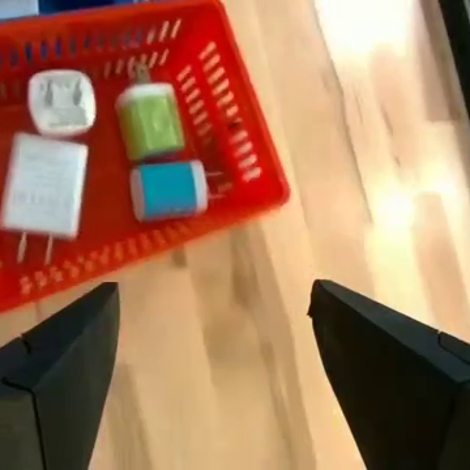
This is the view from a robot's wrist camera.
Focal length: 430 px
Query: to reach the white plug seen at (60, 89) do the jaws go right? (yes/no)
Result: no
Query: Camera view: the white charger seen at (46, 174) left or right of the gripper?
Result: left
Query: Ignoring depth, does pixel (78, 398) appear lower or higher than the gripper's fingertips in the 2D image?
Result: lower
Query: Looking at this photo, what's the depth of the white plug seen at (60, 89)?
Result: about 0.203 meters
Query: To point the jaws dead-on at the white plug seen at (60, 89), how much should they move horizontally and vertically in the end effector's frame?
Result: 0.071 meters to the left, 0.050 meters up
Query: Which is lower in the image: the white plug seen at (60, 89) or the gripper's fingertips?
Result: the gripper's fingertips
